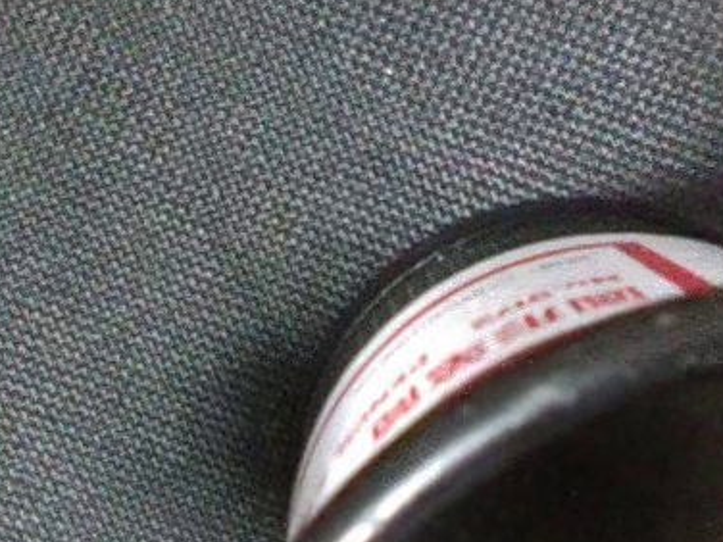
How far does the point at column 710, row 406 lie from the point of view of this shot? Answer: ~0.164 m
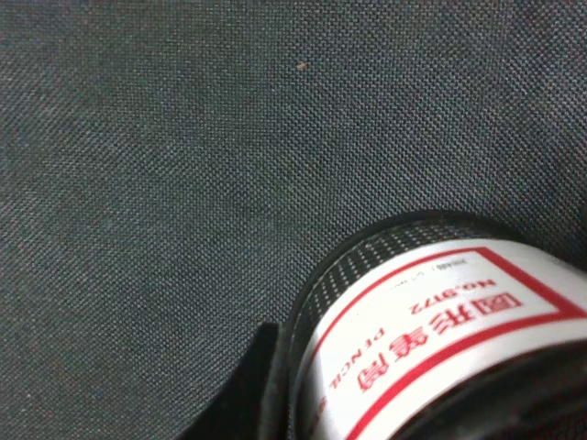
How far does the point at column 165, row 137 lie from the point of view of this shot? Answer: ~0.220 m
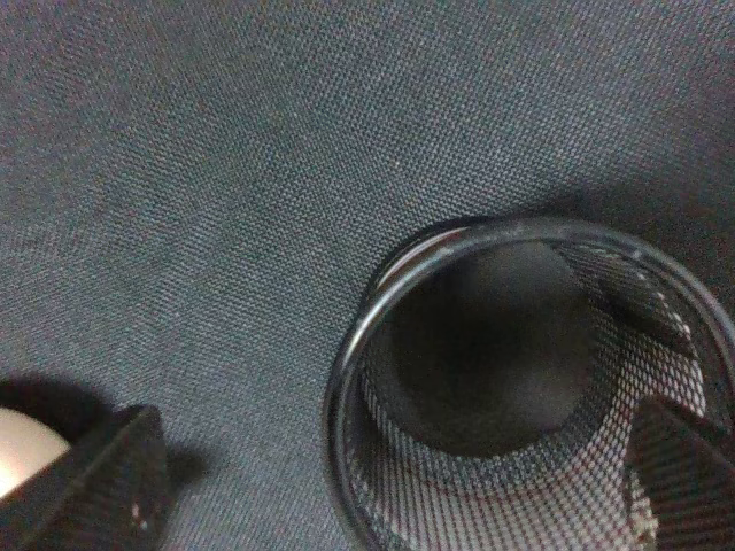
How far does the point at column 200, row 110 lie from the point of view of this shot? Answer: ~0.224 m
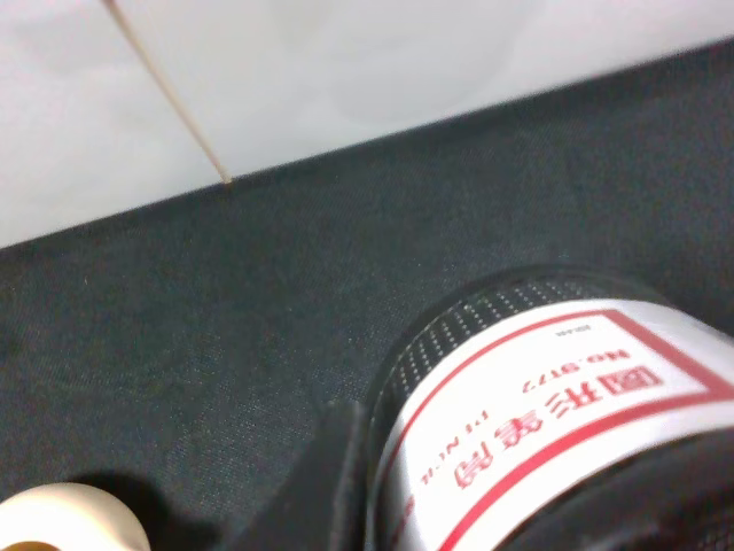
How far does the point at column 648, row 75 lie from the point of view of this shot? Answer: ~0.406 m
